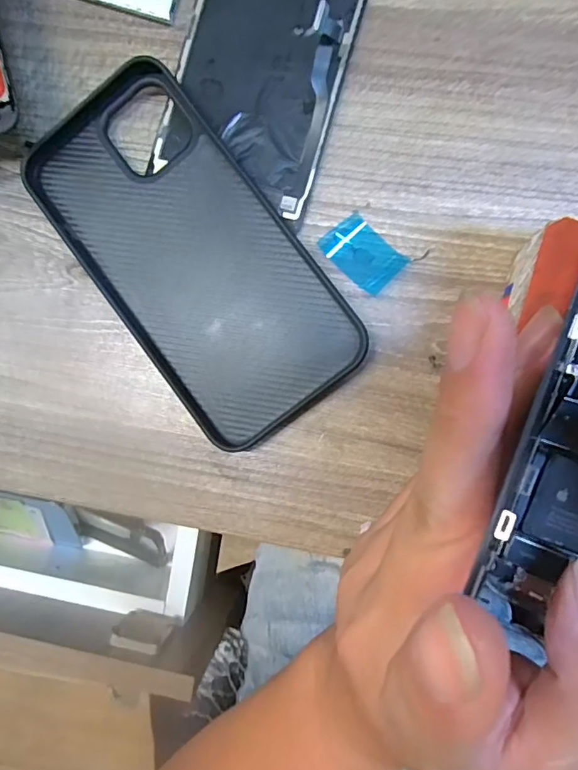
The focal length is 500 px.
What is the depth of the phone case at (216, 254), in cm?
22.1
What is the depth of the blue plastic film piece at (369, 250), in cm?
21.9
